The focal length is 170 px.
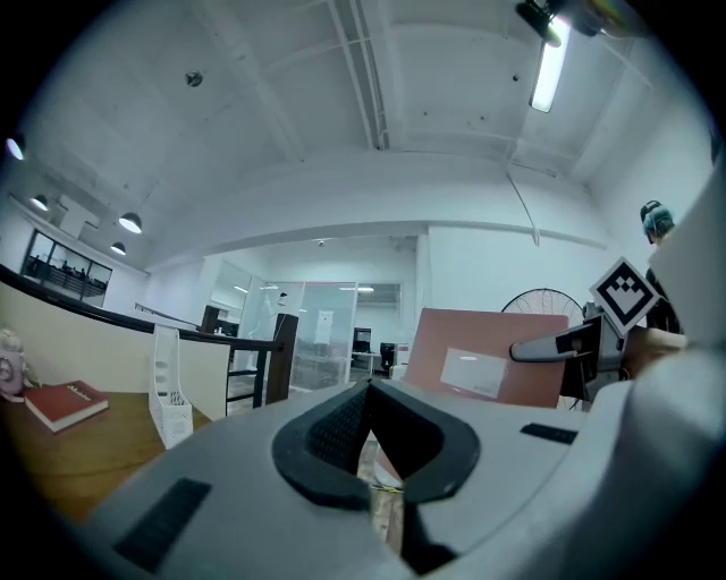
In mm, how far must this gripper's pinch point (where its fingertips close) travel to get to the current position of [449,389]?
207

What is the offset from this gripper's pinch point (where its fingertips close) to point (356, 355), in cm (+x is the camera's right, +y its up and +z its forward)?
(-35.0, -226.6, 588.2)

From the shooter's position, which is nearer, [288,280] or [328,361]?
[328,361]

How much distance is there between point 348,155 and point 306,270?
2607mm

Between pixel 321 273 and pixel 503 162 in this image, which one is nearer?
pixel 503 162

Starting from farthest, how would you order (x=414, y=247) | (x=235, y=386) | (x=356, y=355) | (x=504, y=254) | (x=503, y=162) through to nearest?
(x=356, y=355) → (x=414, y=247) → (x=235, y=386) → (x=503, y=162) → (x=504, y=254)

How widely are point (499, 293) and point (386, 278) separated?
241.3cm

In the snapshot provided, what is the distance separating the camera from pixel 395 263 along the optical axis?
11.426 ft

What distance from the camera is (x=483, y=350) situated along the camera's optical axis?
0.217m

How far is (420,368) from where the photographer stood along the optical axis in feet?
0.971

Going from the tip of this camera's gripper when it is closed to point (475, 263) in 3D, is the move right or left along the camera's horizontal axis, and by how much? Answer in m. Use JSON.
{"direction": "right", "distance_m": 0.865}

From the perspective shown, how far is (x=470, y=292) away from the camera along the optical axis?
1.167 m

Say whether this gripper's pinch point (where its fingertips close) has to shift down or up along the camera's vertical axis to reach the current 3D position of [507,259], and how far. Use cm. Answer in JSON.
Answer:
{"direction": "up", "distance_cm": 31.4}

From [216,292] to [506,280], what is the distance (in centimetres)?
466.3

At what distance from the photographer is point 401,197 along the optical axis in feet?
4.908

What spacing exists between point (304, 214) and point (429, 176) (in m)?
1.382

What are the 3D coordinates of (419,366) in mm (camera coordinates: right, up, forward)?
(99, -142, 300)

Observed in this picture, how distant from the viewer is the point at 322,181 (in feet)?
5.981

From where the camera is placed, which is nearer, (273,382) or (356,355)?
(273,382)

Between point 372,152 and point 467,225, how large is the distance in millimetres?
1534

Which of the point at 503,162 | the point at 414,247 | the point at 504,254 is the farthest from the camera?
the point at 414,247

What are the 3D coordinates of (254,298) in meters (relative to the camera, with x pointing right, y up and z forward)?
(-2.717, -0.172, 3.750)

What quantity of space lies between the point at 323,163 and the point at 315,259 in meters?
2.241

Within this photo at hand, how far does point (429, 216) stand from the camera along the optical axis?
1.368 meters

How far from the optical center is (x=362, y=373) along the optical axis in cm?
562.5

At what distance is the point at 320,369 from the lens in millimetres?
3151

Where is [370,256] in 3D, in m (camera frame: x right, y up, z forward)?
(0.090, 0.752, 3.634)
